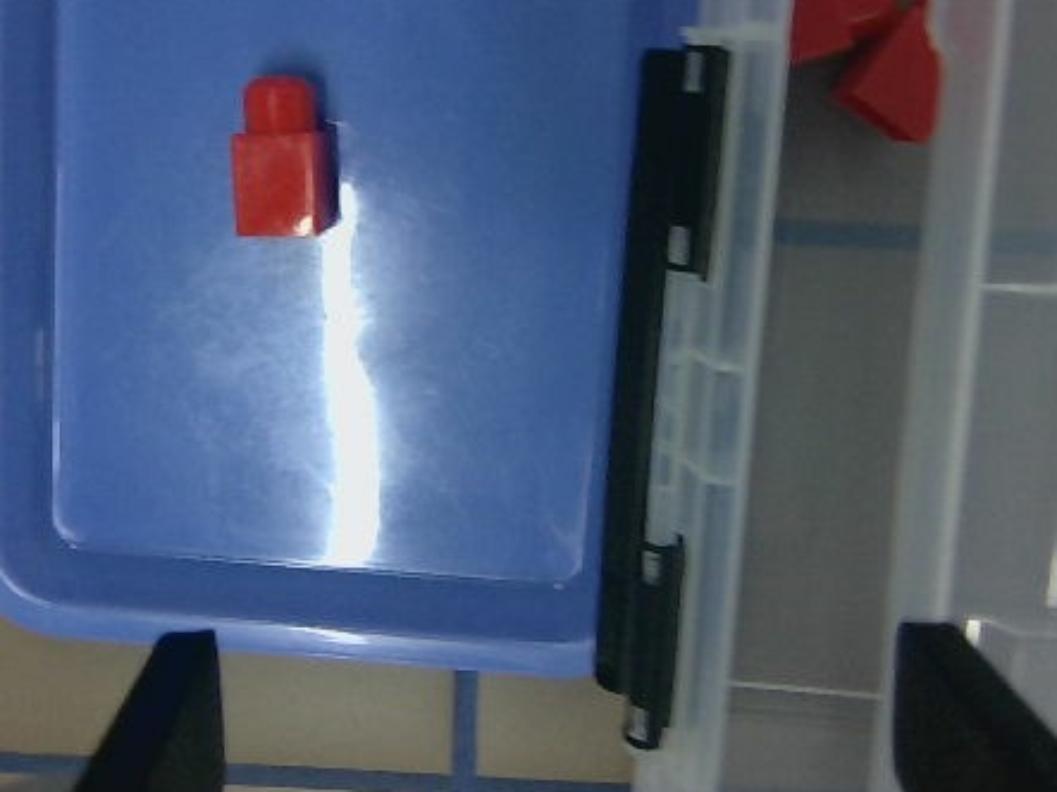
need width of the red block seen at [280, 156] approximately 3 cm
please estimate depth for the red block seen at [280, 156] approximately 40 cm
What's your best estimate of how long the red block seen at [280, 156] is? approximately 6 cm
